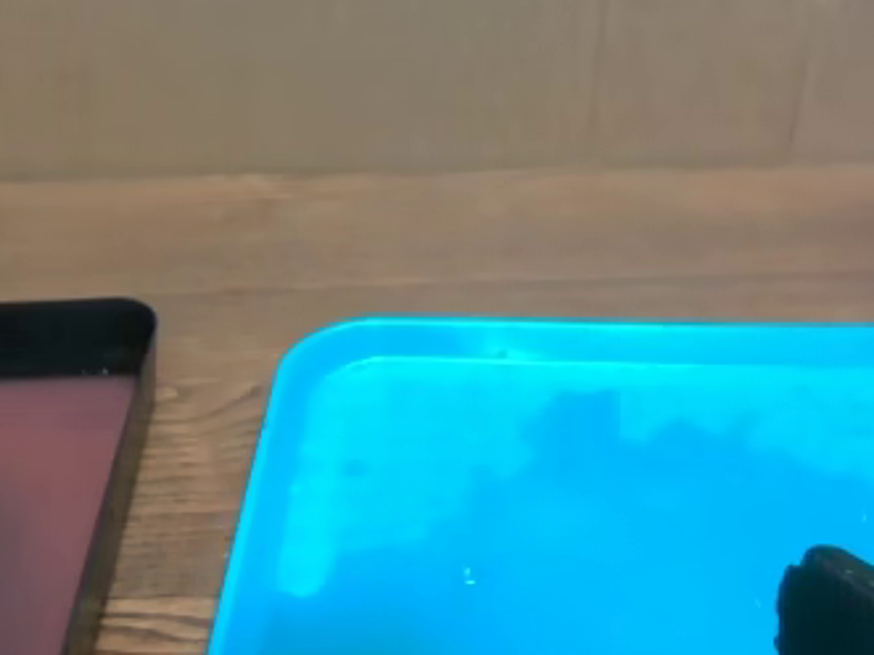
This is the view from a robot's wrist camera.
forward reach from the fingertips to the tray at (545, 489) = 19.4 centimeters.
the tray at (545, 489) left/right of gripper = Right.
